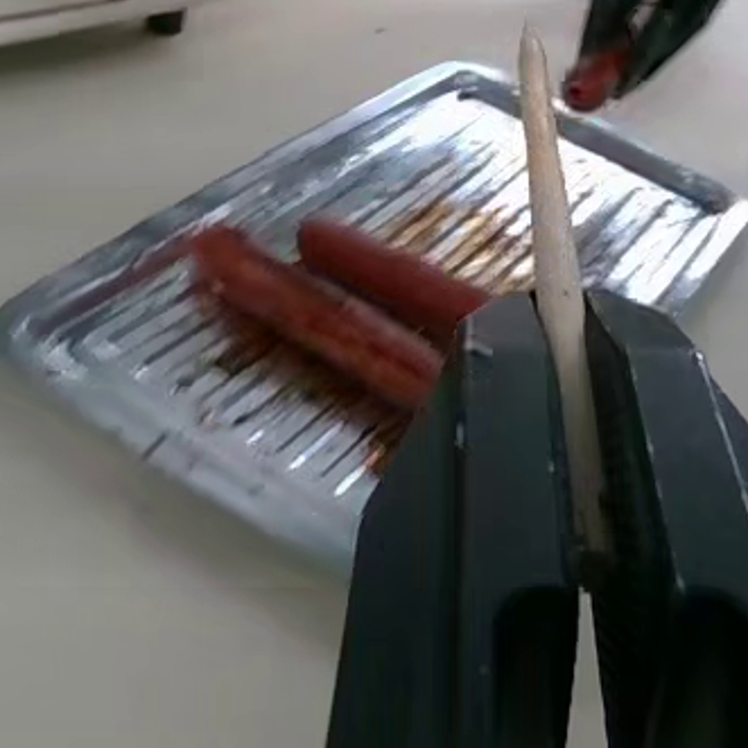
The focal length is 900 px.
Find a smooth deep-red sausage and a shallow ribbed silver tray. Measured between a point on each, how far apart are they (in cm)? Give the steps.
Smooth deep-red sausage: pixel (328, 324), depth ≈ 22.3 cm
Shallow ribbed silver tray: pixel (224, 410), depth ≈ 20.1 cm
Gap across the image ≈ 2.7 cm
Depth gap = 22.3 - 20.1 = 2.2 cm
Total distance = sqrt(gap across the image^2 + depth gap^2) = sqrt(2.7^2 + 2.2^2) = 3.5 cm
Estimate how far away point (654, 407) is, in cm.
7.2
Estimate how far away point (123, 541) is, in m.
0.174
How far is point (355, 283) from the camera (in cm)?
24.7
